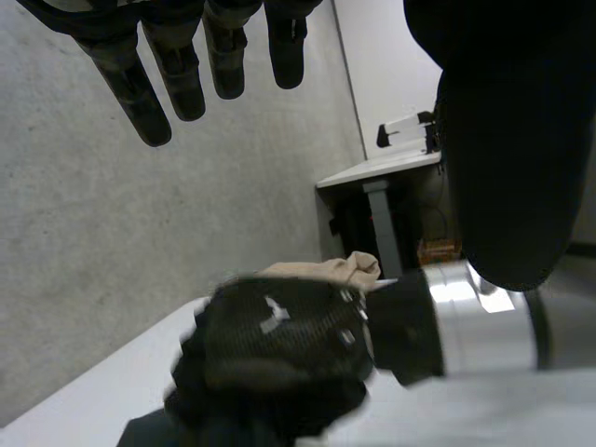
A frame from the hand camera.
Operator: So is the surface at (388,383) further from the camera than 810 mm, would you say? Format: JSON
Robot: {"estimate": false}
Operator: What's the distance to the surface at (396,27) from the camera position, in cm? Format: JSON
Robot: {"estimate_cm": 238.2}
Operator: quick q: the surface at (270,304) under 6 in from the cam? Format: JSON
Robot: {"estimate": false}
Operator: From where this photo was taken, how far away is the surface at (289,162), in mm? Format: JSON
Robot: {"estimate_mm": 1573}
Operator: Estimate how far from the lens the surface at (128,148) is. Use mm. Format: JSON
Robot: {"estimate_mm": 825}
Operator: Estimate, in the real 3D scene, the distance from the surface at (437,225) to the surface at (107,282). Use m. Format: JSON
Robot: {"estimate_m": 2.038}
